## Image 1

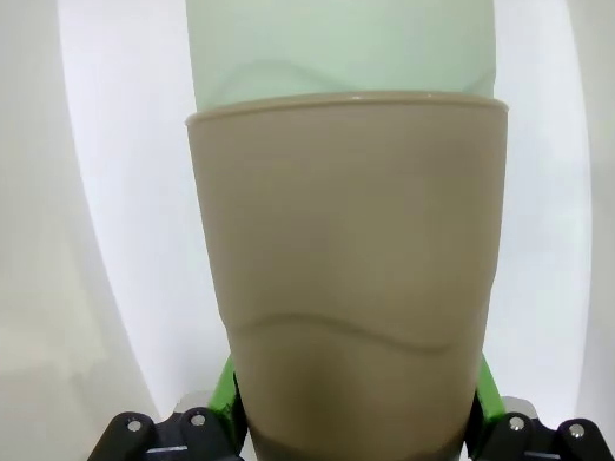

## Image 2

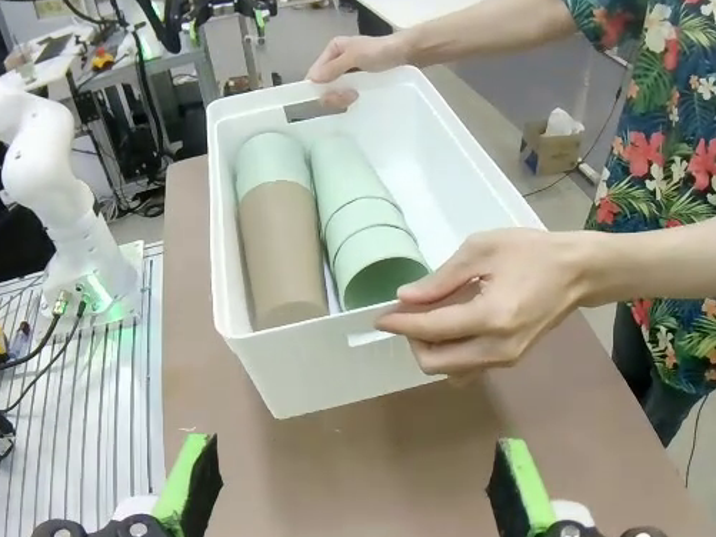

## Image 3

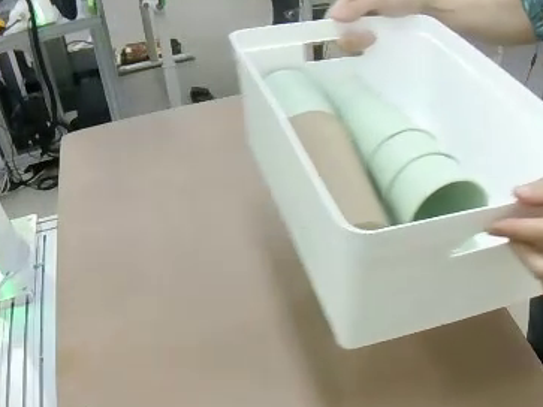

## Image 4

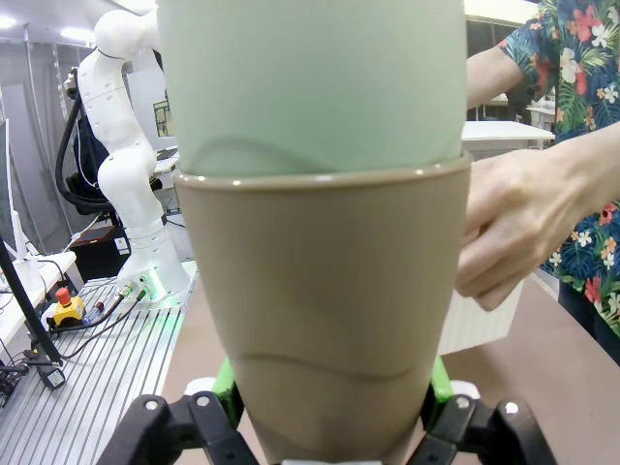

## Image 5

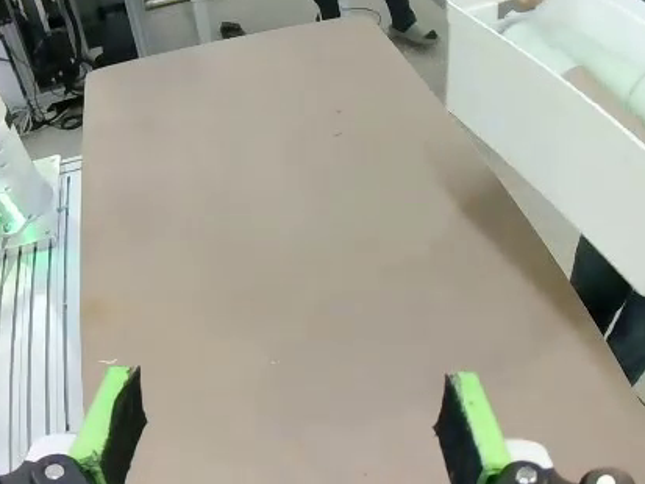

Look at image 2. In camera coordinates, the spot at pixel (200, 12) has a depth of 64.7cm.
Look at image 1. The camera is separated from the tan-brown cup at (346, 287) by 7.0cm.
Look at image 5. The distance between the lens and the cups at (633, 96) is 53.8cm.
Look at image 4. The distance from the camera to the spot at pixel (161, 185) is 260.0cm.
